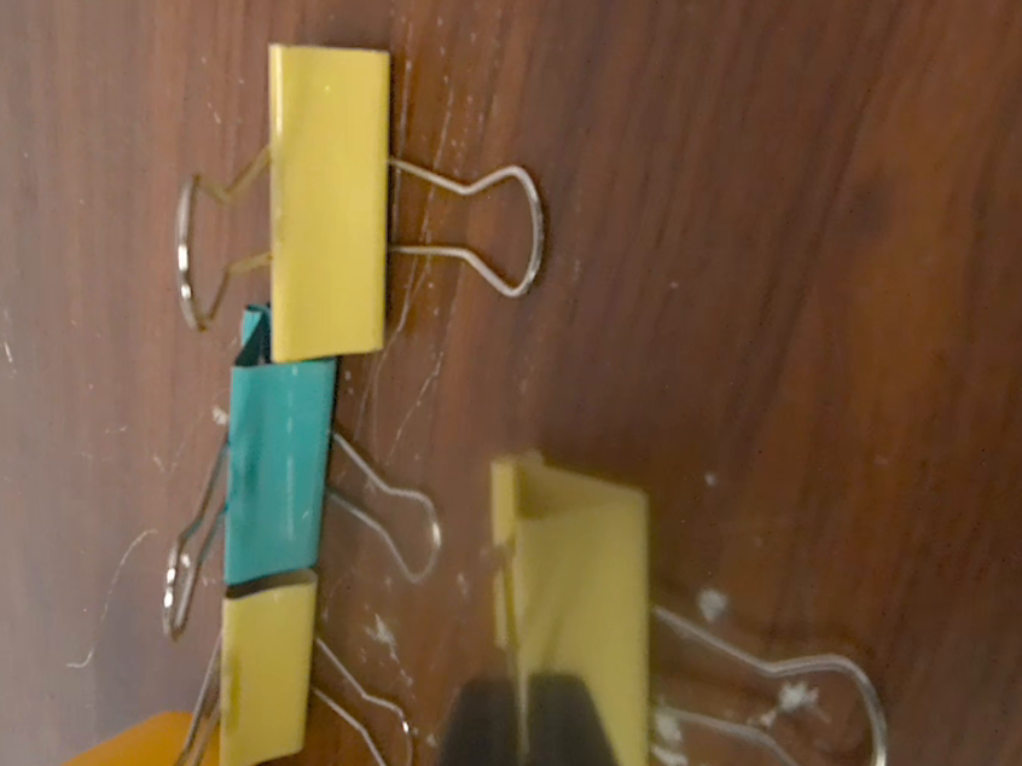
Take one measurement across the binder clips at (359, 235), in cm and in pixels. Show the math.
True size: about 5.1 cm
Endpoints: (353, 353), (369, 51)
Size in the image = sqrt((369 - 353)^2 + (353 - 51)^2) = 302 px
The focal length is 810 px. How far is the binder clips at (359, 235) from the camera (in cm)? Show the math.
Depth = focal length * true size / size in the image = 810 * 5.1 / 302 = 13.7 cm
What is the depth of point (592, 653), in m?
0.123
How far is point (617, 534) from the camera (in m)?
0.122
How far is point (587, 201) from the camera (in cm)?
12.1
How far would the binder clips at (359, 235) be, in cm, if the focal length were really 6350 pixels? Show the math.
Depth = focal length * true size / size in the image = 6350 * 5.1 / 302 = 107.2 cm
